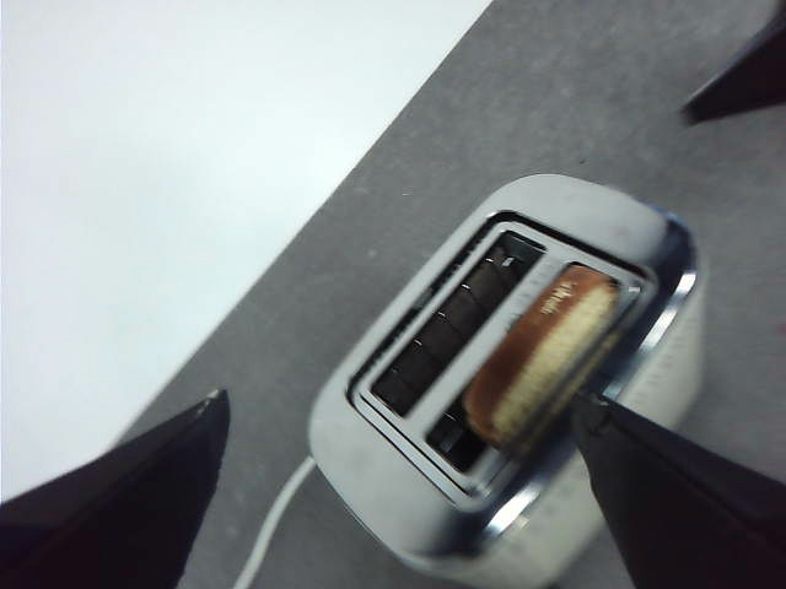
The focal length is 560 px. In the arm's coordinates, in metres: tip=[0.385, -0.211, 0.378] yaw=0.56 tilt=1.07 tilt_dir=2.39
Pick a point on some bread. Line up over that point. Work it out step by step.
Bread: at (542, 357)
Going straight down, the gripper lands: below the picture
Offset right in the picture ≈ 0.013 m
Offset up in the picture ≈ 0.084 m
Picture right, in the arm's axes = (cos(yaw), sin(yaw)) = (cos(0.56), sin(0.56)) = (0.847, 0.531)
Picture up, in the arm's axes = (-sin(yaw), cos(yaw)) = (-0.531, 0.847)
Move = offset right × picture right + offset up × picture up = 0.013 × (0.847, 0.531) + 0.084 × (-0.531, 0.847) = (-0.034, 0.078) m
Goal = tip + move = (0.385, -0.211) + (-0.034, 0.078) = (0.351, -0.133) m
Distance to move = √((-0.034)² + 0.078²) = 0.085 m
Lined up already (within 0.02 m)? 0.085 ≥ 0.02, so no
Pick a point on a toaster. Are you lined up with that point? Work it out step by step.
Toaster: at (640, 247)
Going straight down, the gripper lands: below the picture
Offset right in the picture ≈ 0.073 m
Offset up in the picture ≈ 0.160 m
Picture right, in the arm's axes = (cos(yaw), sin(yaw)) = (cos(0.56), sin(0.56)) = (0.847, 0.531)
Picture up, in the arm's axes = (-sin(yaw), cos(yaw)) = (-0.531, 0.847)
Move = offset right × picture right + offset up × picture up = 0.073 × (0.847, 0.531) + 0.160 × (-0.531, 0.847) = (-0.023, 0.174) m
Goal = tip + move = (0.385, -0.211) + (-0.023, 0.174) = (0.362, -0.037) m
Distance to move = √((-0.023)² + 0.174²) = 0.176 m
Lined up (within 0.02 m)? 0.176 ≥ 0.02, so no
